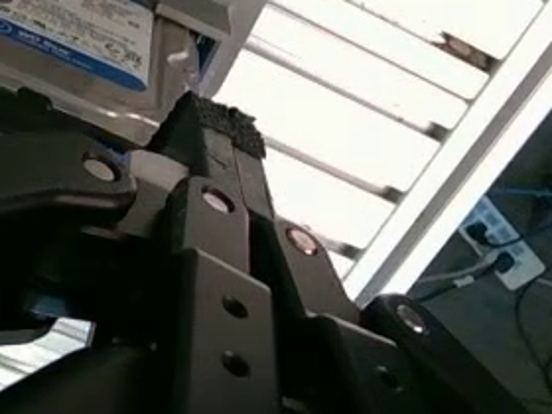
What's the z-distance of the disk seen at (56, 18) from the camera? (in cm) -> About 25.4 centimetres
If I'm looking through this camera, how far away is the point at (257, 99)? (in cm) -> About 38.0 centimetres
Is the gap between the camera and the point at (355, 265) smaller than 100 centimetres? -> Yep
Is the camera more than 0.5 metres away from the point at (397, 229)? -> Nope
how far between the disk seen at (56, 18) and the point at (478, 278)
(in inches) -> About 52.8 inches
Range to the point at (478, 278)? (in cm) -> About 150.6 centimetres
